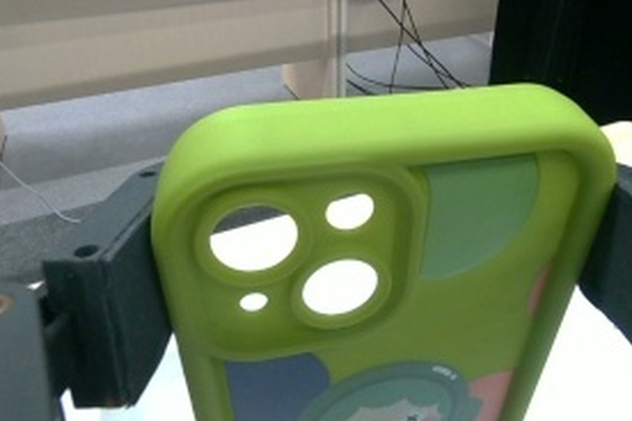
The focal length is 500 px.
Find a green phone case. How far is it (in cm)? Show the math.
Pixel: (388, 328)
Endpoints: (156, 255), (585, 255)
Span in pixels = 585 - 156 = 429 px
Physical span ≈ 7.4 cm
Depth = focal length * physical span / span in pixels = 500 * 7.4 / 429 = 8.6 cm
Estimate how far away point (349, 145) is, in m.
0.072
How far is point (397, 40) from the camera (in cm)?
181.8
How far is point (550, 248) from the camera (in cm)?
8.9
